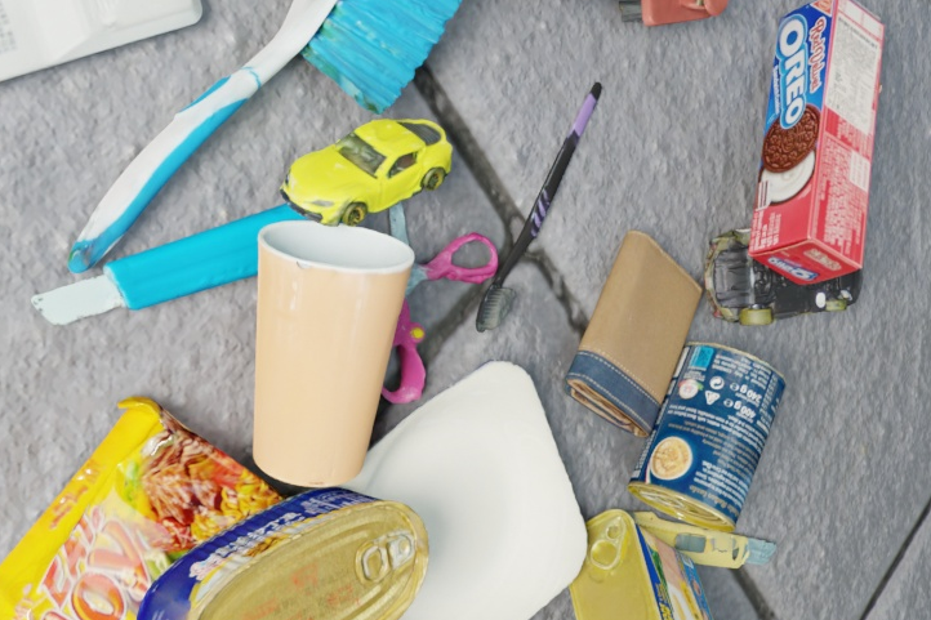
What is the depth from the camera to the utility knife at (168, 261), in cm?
60.1
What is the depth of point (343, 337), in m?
0.57
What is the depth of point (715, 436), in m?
0.77
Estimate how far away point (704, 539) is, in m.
0.85
